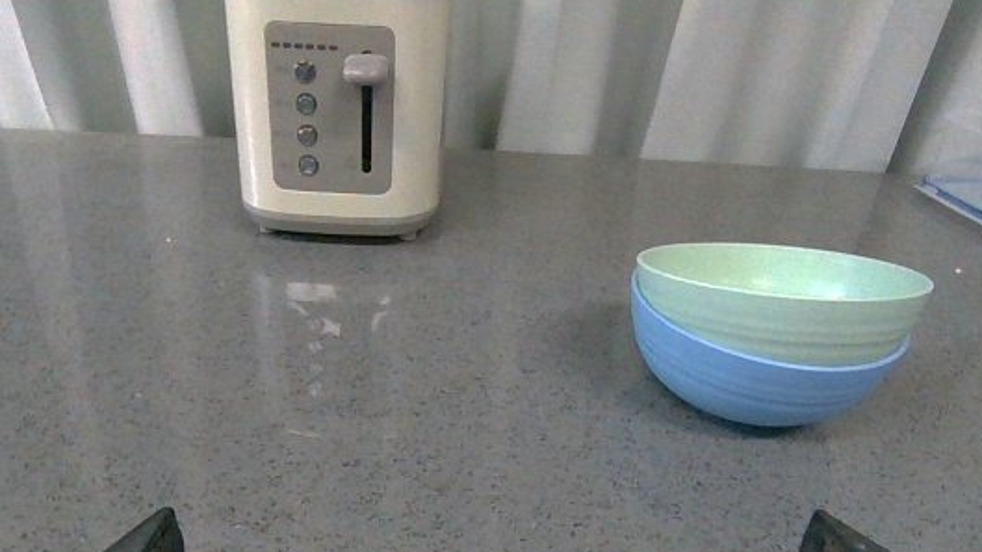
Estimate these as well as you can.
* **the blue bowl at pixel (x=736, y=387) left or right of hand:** right
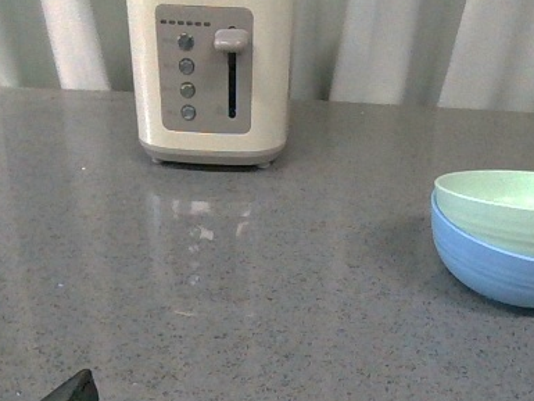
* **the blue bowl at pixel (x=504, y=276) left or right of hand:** right
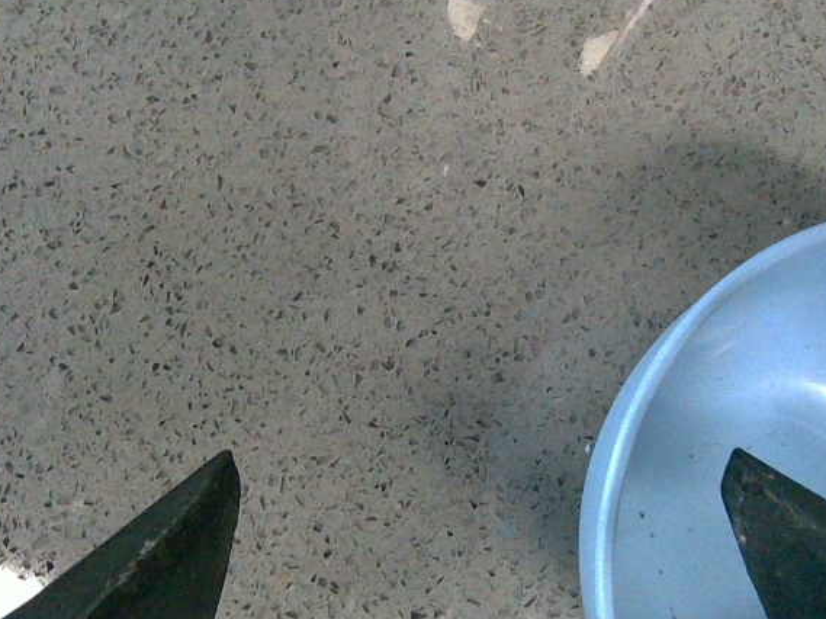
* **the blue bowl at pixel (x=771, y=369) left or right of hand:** right
